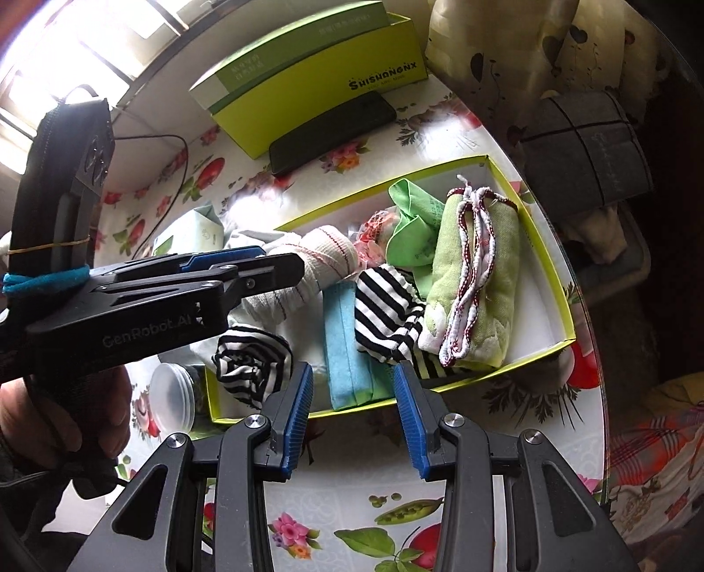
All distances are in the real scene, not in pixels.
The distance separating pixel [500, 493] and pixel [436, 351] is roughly 13 cm.
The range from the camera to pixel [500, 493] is 14 cm.
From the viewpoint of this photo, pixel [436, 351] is 15 cm away.
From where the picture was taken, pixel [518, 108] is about 25 cm away.
